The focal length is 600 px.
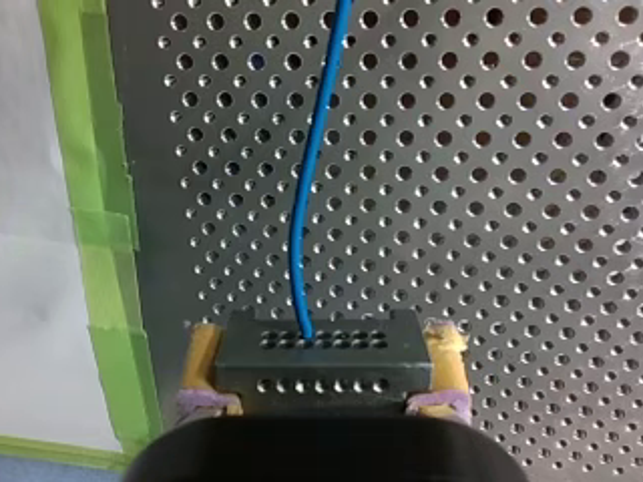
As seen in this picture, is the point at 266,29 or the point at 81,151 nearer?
the point at 266,29

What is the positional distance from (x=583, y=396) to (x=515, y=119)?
0.625 feet

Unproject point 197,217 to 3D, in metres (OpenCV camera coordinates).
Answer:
(-0.076, -0.014, 0.371)

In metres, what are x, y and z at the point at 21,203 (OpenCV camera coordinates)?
(-0.193, -0.024, 0.391)

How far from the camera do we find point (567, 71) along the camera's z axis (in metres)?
0.298

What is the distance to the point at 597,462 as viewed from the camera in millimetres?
411

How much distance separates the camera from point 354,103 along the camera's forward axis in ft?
1.057

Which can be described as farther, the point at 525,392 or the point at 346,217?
the point at 525,392

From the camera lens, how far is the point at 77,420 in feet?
1.563

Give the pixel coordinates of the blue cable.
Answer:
(312, 169)

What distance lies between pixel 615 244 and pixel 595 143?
0.195ft

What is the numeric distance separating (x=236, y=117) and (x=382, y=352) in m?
0.249

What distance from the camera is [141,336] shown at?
0.423 m

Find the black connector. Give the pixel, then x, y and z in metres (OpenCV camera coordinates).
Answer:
(318,360), at (-0.001, 0.022, 0.111)

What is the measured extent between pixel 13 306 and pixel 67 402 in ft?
0.294

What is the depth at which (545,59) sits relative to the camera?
0.979 ft

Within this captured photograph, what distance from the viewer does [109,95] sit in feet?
1.130

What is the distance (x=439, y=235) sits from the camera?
1.172 ft

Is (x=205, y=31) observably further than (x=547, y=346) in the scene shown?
No

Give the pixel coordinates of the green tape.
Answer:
(95, 201)
